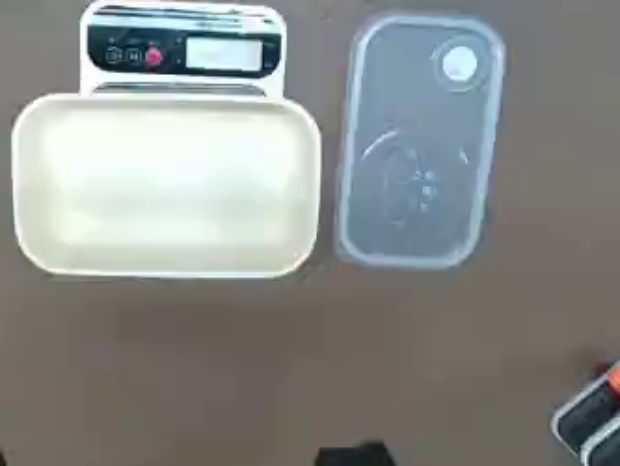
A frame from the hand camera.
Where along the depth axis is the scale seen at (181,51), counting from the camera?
20.2 in
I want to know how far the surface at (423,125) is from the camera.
22.4 in
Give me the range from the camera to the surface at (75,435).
23.2 in
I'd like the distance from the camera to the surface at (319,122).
21.9 in
